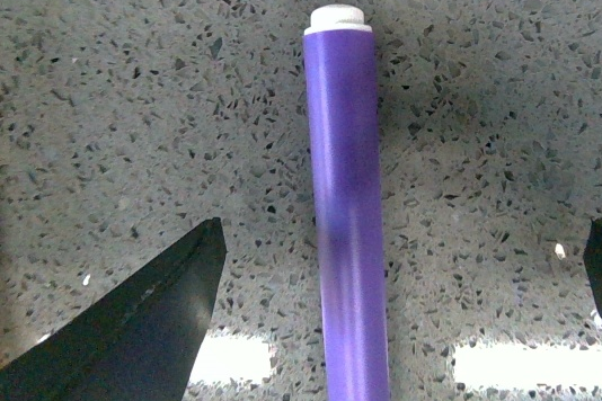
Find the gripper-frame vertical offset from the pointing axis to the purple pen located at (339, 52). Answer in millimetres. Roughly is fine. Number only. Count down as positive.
-38
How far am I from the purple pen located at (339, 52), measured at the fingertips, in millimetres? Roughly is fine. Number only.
43
